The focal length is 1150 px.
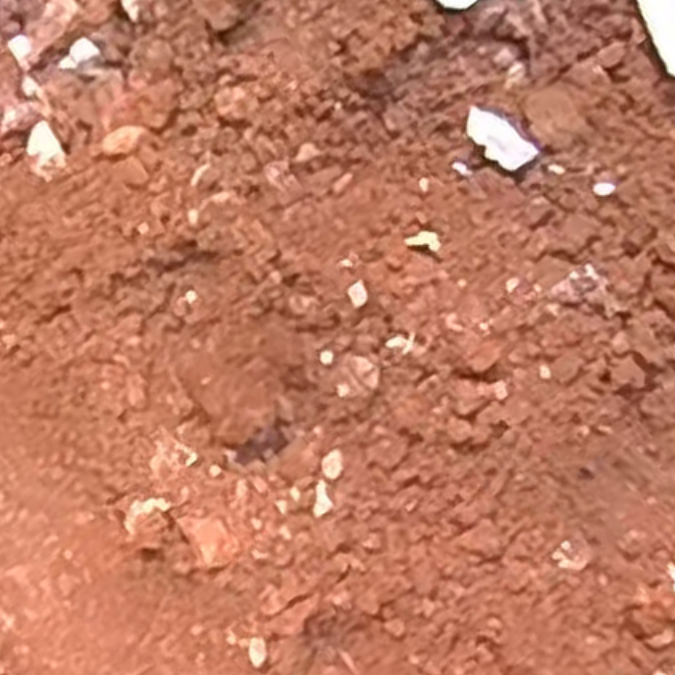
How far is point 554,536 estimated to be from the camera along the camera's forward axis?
1.037 metres

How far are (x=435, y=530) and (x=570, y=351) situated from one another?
0.202m

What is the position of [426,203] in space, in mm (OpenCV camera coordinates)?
(81, -122, 1053)

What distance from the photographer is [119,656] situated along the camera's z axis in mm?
1054

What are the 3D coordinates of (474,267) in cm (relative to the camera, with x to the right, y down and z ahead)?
(12.4, -6.3, 104.6)

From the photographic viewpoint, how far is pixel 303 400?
1042mm

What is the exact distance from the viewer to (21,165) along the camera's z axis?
42.81 inches

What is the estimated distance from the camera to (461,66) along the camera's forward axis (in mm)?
1037

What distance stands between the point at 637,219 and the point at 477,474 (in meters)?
0.272

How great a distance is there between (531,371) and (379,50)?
1.047ft

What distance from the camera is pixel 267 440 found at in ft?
3.494

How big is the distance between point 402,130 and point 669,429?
37.9 centimetres

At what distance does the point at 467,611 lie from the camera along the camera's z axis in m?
1.020

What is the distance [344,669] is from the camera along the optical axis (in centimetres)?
102.5

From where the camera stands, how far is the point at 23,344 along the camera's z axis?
109.5 cm

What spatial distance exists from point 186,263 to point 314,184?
5.48 inches

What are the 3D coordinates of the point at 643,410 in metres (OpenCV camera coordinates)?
(0.287, 0.068, 1.088)

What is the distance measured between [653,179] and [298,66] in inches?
13.41
